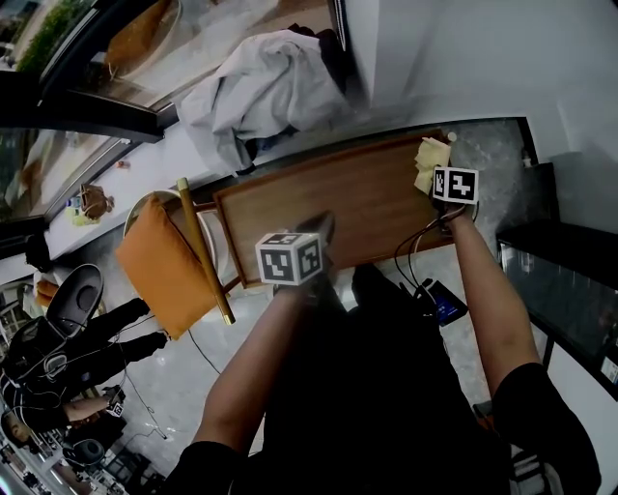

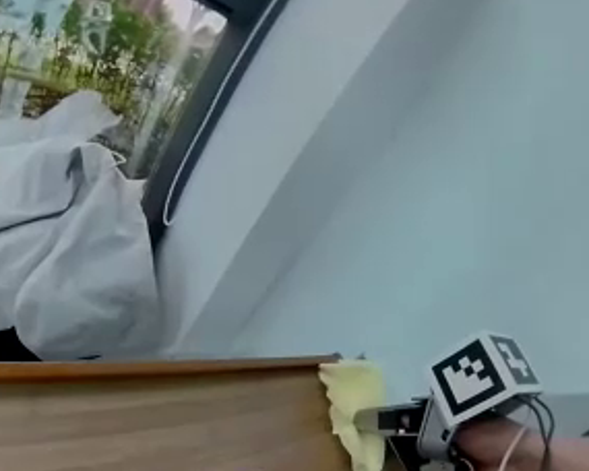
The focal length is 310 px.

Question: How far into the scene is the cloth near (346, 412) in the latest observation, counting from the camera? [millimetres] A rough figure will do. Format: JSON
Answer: {"answer_mm": 333}

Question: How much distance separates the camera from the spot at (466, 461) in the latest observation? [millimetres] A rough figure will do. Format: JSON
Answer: {"answer_mm": 216}

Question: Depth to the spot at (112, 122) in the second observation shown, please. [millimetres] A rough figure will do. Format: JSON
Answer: {"answer_mm": 703}

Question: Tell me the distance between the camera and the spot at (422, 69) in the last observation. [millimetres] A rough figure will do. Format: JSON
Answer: {"answer_mm": 412}

